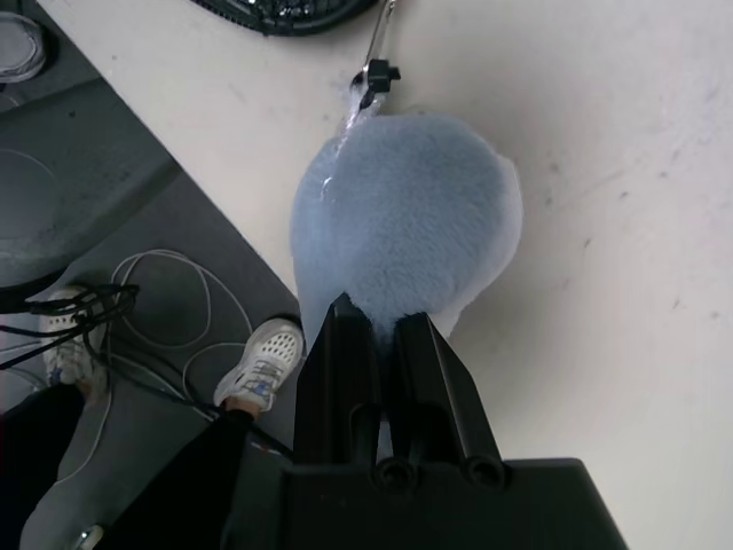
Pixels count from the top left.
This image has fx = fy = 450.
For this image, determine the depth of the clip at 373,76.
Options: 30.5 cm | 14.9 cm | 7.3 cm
14.9 cm
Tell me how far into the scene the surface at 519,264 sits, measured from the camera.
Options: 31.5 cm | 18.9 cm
18.9 cm
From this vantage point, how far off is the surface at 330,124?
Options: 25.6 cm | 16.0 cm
16.0 cm
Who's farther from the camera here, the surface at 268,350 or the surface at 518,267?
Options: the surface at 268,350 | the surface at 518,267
the surface at 268,350
